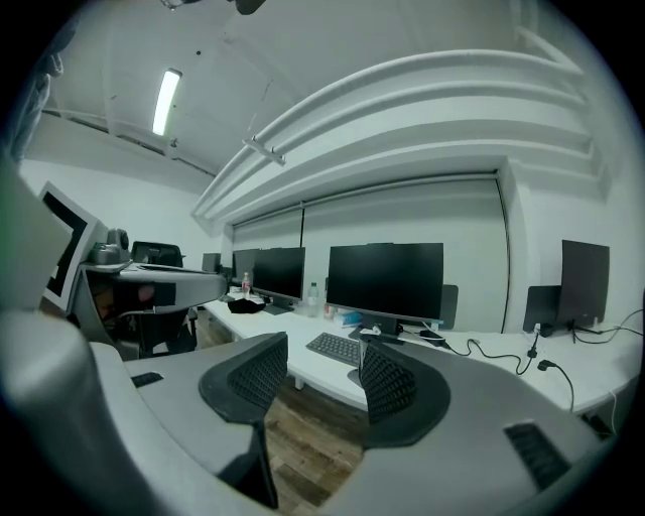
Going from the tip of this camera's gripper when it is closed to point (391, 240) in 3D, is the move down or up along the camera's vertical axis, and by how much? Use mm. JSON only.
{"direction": "up", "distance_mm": 197}

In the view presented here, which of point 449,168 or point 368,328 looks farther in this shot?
point 449,168

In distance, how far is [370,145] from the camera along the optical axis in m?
0.968

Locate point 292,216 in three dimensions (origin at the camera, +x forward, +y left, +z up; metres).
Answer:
(1.691, 0.358, 0.497)

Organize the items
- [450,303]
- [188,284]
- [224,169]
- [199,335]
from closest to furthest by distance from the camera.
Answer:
[188,284] → [450,303] → [224,169] → [199,335]

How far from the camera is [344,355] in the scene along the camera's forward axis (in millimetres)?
468

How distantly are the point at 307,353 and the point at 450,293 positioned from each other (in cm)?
72.7

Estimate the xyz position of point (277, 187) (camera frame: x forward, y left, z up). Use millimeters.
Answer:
(1638, 539, 833)

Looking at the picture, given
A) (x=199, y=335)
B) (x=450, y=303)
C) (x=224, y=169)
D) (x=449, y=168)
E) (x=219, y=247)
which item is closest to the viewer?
(x=450, y=303)

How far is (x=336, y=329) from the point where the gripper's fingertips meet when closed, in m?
0.700

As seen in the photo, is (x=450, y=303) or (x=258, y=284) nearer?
(x=450, y=303)

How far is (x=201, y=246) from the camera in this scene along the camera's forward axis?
2.595m

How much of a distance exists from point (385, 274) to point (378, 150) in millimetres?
976

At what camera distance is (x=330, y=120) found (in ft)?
2.578

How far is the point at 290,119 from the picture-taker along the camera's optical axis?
30.12 inches

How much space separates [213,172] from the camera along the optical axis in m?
2.740

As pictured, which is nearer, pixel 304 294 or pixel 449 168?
pixel 449 168

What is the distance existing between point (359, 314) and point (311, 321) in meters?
0.269

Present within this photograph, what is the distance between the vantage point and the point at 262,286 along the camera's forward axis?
1.076 m

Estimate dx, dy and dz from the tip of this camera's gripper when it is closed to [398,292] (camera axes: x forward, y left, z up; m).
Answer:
(0.486, -0.318, -0.086)

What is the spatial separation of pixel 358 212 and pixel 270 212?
3.945 feet

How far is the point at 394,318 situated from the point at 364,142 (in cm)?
118.5

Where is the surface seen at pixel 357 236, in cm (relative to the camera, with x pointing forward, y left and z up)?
(123.8, -27.6, 19.2)

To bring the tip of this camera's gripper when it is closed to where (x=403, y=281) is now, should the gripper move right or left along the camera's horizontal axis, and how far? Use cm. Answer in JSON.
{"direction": "right", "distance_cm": 33.7}

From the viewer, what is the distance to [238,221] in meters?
2.288

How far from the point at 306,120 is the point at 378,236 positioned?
1684 millimetres

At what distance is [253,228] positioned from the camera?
85.12 inches
